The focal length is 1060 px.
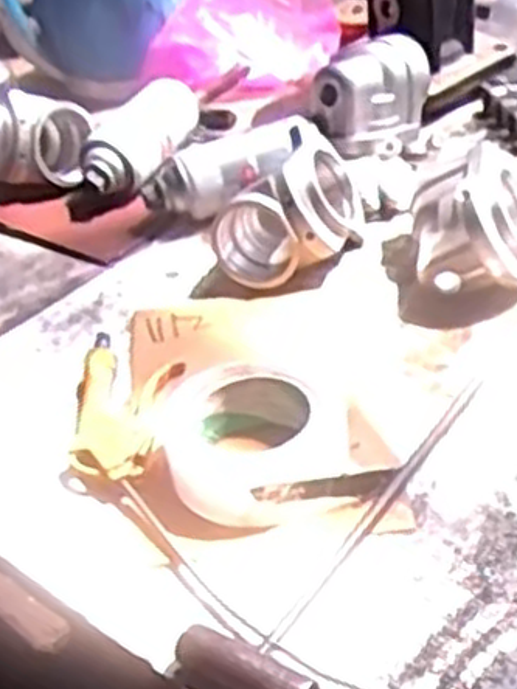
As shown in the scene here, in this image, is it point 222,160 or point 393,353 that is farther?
point 222,160

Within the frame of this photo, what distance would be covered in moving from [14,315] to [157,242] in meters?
0.15

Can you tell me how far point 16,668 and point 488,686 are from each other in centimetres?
42.7

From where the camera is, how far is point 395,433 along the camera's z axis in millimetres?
727

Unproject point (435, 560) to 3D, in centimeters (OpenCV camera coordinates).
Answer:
(10.9, 13.2, 63.5)

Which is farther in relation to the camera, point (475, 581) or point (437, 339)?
point (437, 339)

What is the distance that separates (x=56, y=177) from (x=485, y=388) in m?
0.51

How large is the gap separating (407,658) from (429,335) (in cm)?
31.1

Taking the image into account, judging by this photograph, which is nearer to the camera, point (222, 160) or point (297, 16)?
point (222, 160)

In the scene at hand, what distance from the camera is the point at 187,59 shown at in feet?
3.85

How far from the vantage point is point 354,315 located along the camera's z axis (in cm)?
84.8

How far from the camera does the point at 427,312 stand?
844 mm

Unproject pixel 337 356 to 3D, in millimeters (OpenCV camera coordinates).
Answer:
(60, 9, 796)

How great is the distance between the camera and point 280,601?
627 mm

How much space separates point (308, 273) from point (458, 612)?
35.6 cm

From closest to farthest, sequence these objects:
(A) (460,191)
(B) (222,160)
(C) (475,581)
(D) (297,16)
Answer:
(C) (475,581)
(A) (460,191)
(B) (222,160)
(D) (297,16)

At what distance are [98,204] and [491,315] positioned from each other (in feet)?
1.28

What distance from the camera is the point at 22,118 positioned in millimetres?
1047

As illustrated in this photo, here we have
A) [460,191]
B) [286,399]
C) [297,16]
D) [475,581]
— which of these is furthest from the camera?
[297,16]

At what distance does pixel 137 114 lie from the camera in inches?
41.38

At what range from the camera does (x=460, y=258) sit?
825 mm

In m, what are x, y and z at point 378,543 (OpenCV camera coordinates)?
(0.075, 0.124, 0.650)

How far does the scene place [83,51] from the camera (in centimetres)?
124.9
